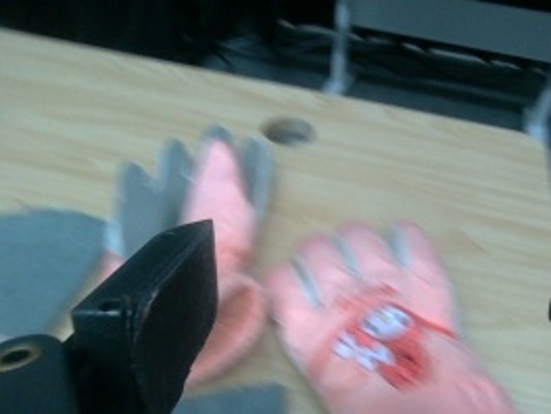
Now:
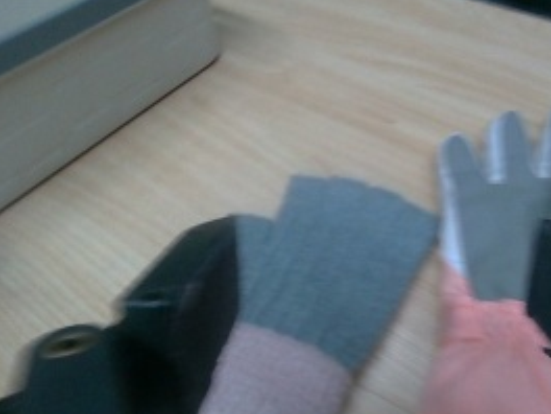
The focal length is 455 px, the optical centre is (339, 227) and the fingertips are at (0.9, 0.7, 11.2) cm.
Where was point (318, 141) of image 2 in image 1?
[21, 187]
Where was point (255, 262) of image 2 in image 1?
out of view
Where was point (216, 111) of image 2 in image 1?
out of view
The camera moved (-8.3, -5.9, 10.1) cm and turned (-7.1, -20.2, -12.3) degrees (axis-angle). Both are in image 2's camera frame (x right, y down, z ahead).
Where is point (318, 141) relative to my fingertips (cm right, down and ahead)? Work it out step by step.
Same point in image 1: (21, 187)
Lens distortion: small
With the camera's turn undone = (21, 187) rotated by (7.1, 20.2, 12.3) degrees = (232, 97)
Disparity in x = 232 - 318 = -86 px
Pixels from centre = 232 - 339 = -107 px
Depth = (focal length * move right - pixels from centre * move ahead) / disparity = (455 * (-8.3) - (-107) * 10.1) / (-86) = (-3776.5 - (-1080.7)) / (-86) = -2695.8 / (-86) = 31.3 cm
Right of the camera = (x - centre x) * depth / focal length = (318 - 339) * 31.3 / 455 = -1.4 cm
Down from the camera = (y - centre y) * depth / focal length = (141 - 227) * 31.3 / 455 = -5.9 cm
Offset = (right, down, depth) - fingertips = (-1.4, -5.9, 31.3) - (0.9, 0.7, 11.2) = (-2.3, -6.6, 20.1) cm
Is that point where the fingertips would close? no
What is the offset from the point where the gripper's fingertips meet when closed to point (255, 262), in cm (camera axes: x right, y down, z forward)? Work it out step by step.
Same point in image 1: out of view, so can't triangulate
Depth by eye: about 23.6 cm
Right of the camera = (x - centre x) * depth / focal length = (255 - 339) * 23.6 / 455 = -4.4 cm
Down from the camera = (y - centre y) * depth / focal length = (262 - 227) * 23.6 / 455 = 1.8 cm
Offset = (right, down, depth) - fingertips = (-4.4, 1.8, 23.6) - (0.9, 0.7, 11.2) = (-5.3, 1.1, 12.4) cm
Is that point where the fingertips would close? no
